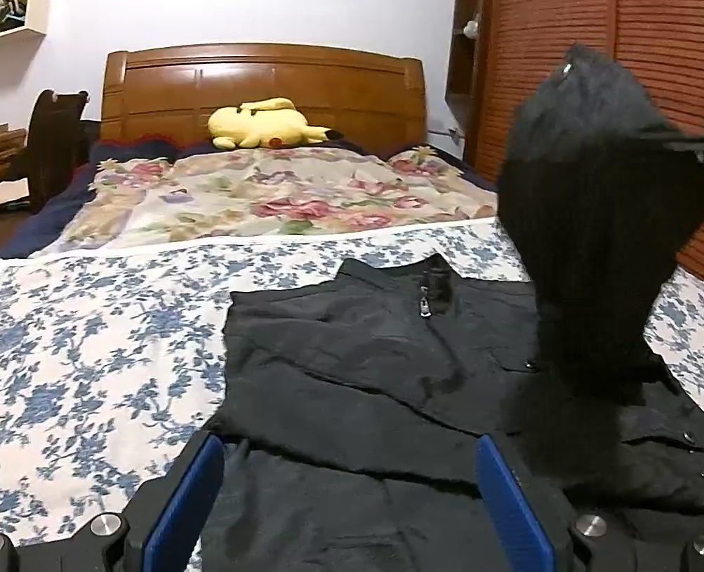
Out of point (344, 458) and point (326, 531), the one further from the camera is point (344, 458).
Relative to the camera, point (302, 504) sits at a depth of 25.9 cm.
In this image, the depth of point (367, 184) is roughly 131.7 cm.
